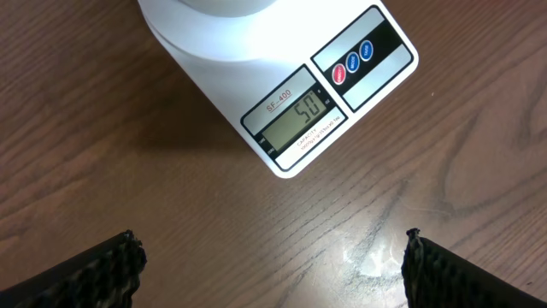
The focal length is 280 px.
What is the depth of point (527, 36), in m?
0.241
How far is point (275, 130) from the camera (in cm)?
21.6
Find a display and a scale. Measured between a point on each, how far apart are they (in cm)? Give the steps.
Display: at (295, 121), depth ≈ 21.7 cm
Scale: at (295, 63), depth ≈ 21.4 cm
Difference across the image ≈ 4.4 cm
Depth difference = 21.7 - 21.4 = 0.3 cm
Distance = sqrt(difference across the image^2 + depth difference^2) = sqrt(4.4^2 + 0.3^2) = 4.4 cm
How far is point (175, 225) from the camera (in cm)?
23.3
